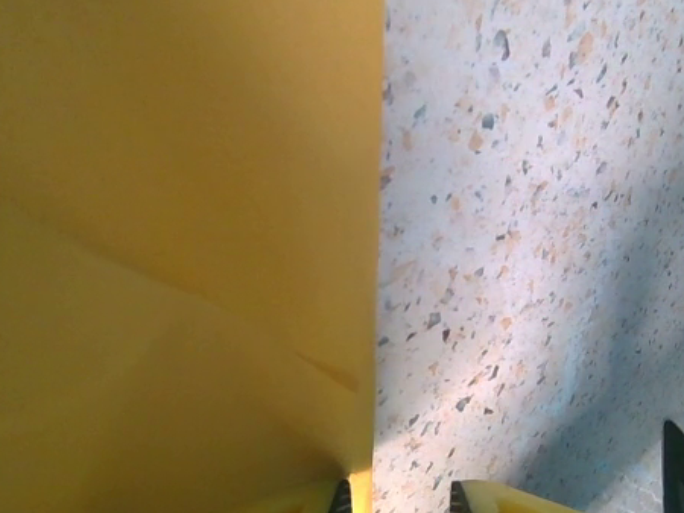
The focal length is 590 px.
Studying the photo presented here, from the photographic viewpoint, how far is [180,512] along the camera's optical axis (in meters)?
0.07

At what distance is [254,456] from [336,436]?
15mm

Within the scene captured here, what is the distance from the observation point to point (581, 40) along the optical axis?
0.311 feet

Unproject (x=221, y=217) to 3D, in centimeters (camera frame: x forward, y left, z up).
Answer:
(6.2, 1.2, 0.4)

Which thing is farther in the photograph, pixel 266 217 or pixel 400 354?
pixel 400 354

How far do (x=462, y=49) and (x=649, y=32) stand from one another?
0.183 ft

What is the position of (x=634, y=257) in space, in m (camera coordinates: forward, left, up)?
(0.147, -0.075, 0.000)

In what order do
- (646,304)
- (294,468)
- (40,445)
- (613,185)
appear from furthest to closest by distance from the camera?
(646,304) > (613,185) > (294,468) > (40,445)

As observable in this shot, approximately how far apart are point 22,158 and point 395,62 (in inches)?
1.63

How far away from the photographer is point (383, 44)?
0.225ft

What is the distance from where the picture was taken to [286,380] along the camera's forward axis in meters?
0.08

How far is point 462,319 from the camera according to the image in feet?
0.33

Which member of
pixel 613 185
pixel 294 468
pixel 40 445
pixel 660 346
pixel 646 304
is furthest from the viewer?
pixel 660 346

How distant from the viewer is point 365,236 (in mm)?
77

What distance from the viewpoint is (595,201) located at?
0.12 m

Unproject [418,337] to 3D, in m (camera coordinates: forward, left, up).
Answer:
(0.094, -0.012, -0.013)

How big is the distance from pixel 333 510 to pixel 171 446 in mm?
25

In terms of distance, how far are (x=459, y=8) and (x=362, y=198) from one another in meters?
0.03

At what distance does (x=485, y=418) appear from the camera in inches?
4.79

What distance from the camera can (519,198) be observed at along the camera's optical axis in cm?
9.9

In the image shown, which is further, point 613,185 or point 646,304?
point 646,304

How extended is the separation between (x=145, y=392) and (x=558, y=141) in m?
0.08

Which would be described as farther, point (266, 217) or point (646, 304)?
point (646, 304)
